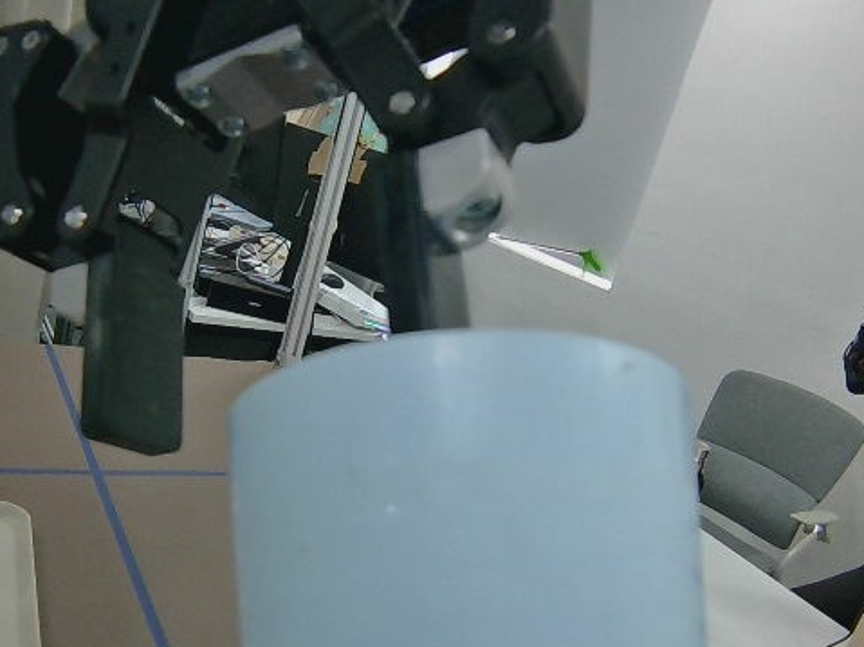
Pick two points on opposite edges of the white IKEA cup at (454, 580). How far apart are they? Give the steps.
Actual size ≈ 7.7 cm
Edge pixels: (240, 593), (701, 567)
Size in pixels = √((701 − 240)² + (593 − 567)²) = 462 px
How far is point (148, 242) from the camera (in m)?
0.228
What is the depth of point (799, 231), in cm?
267.8
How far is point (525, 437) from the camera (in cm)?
12.5
